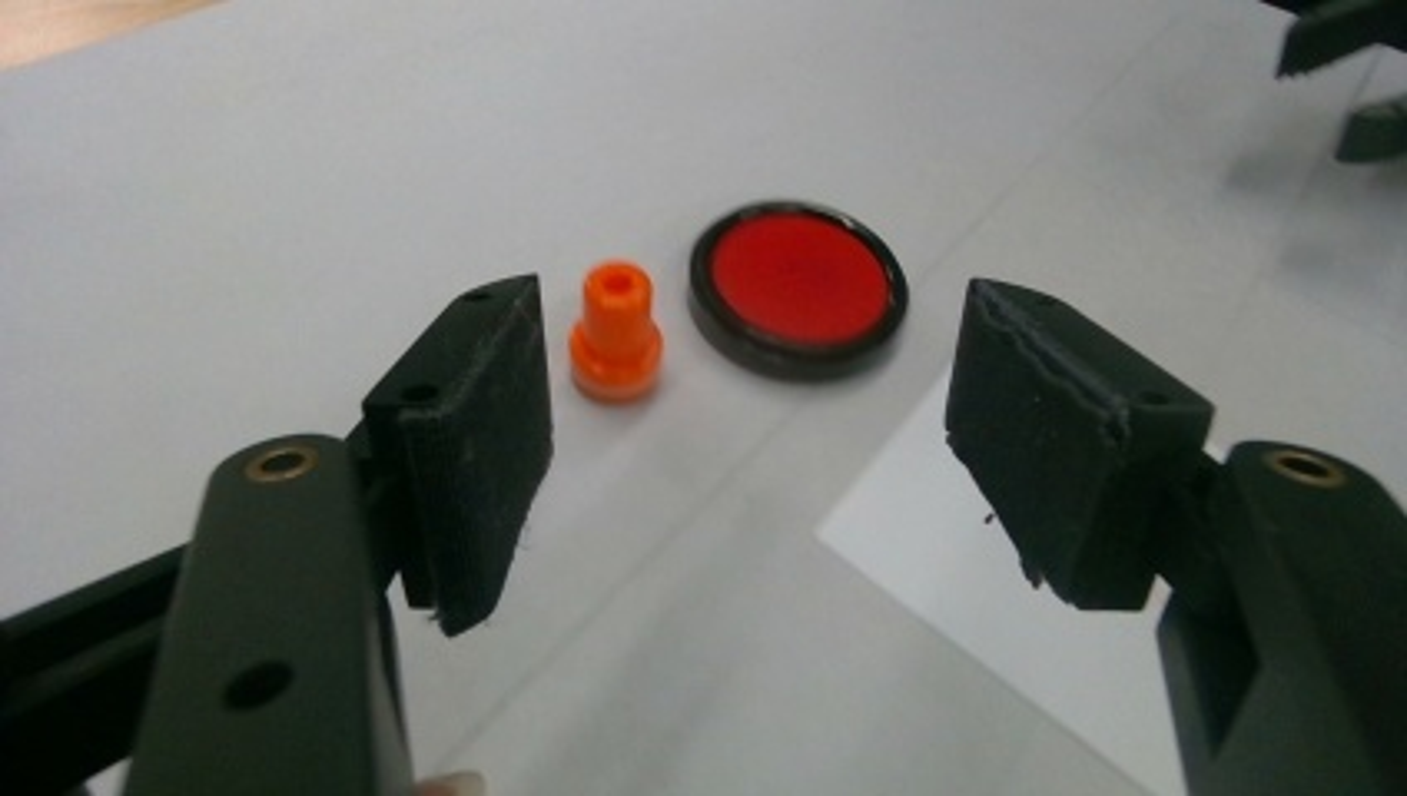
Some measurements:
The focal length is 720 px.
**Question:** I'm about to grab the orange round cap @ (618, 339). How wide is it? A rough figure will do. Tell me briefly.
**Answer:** I'd put it at 2 centimeters.

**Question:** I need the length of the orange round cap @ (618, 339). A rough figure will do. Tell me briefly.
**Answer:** I'd guess 4 centimeters.

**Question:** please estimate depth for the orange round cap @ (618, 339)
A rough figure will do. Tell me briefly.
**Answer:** 19 centimeters from the camera.

